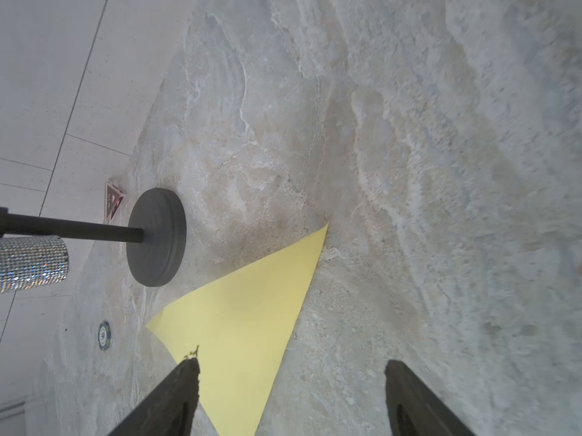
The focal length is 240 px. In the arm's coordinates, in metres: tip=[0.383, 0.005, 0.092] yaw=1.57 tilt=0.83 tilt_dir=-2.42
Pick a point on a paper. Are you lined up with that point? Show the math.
Paper: at (234, 318)
Going straight down, the gripper lands at: (364, 328)
Gap right in the image: about -0.112 m
Gap up in the image: about -0.006 m (measured in the arm's xy plane; from this camera angle, the point appears above the landing spot)
Image right, in the arm's axes = (cos(yaw), sin(yaw)) = (cos(1.57), sin(1.57)) = (0.001, 1.000)
Image up, in the arm's axes = (-sin(yaw), cos(yaw)) = (-1.000, 0.001)
Move = gap right * image right + gap up * image up = -0.112 * (0.001, 1.000) + (-0.006) * (-1.000, 0.001) = (0.006, -0.112) m
New position = tip + move = (0.383, 0.005) + (0.006, -0.112) = (0.389, -0.107) m
Length of the move = sqrt(0.006^2 + (-0.112)^2) = 0.112 m
Lined up (within 0.02 m)? 0.112 >= 0.02, so no
